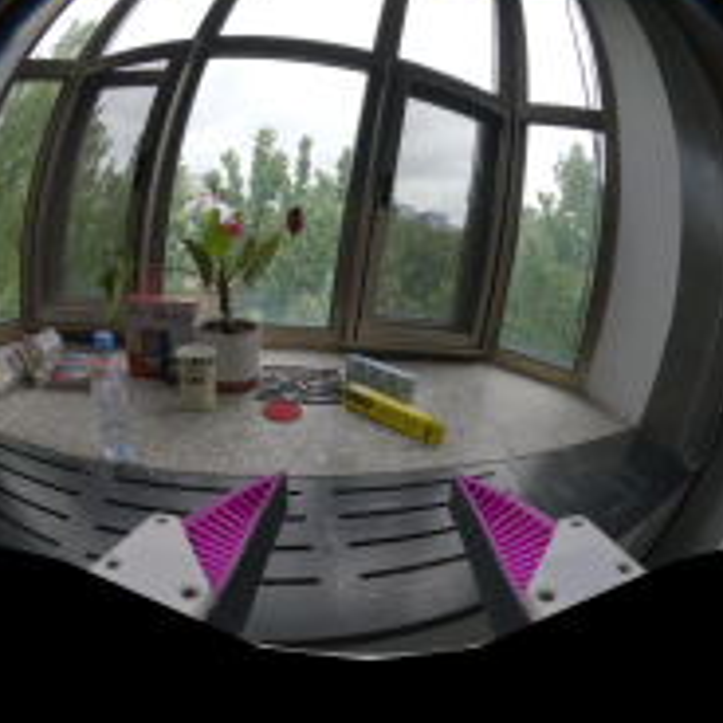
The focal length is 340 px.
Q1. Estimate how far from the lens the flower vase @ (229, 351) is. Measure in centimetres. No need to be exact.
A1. Maybe 77 centimetres.

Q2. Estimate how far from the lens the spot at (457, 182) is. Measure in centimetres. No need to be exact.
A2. Maybe 117 centimetres.

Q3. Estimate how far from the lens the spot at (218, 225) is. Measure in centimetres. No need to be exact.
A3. Maybe 77 centimetres.

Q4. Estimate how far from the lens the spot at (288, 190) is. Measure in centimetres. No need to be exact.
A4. Maybe 106 centimetres.

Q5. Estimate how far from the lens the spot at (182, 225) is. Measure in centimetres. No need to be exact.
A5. Maybe 100 centimetres.

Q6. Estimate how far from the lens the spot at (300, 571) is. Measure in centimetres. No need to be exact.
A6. Maybe 36 centimetres.

